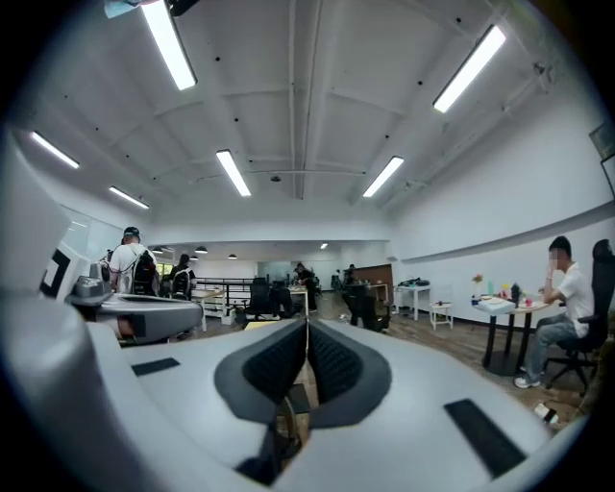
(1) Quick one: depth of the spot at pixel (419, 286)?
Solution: 2870 mm.
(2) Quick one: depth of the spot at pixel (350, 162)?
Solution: 2727 mm.
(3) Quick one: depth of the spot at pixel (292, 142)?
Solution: 2148 mm.
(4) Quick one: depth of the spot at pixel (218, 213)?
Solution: 3729 mm.
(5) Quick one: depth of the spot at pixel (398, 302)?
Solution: 3715 mm.
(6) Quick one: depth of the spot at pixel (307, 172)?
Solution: 2372 mm.
